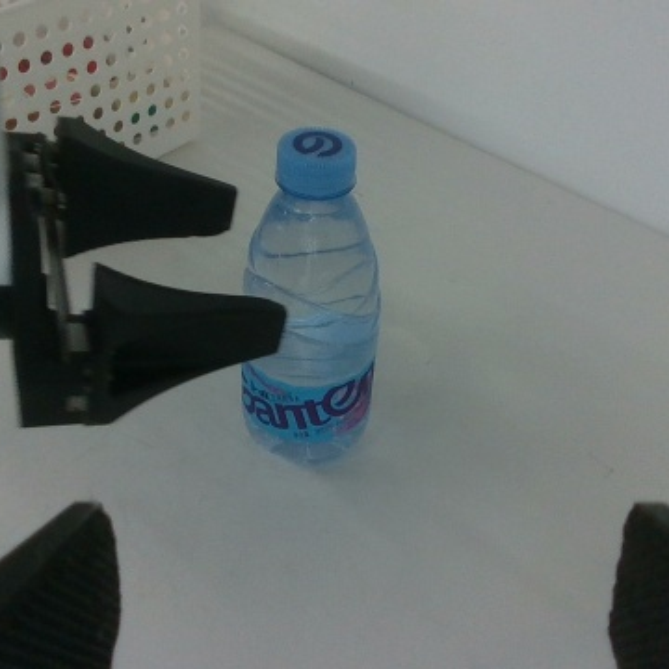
Prompt: What distance lies between the bottle and the tips of the gripper? Measure in inches. No need to be exact.
Response: about 9 inches

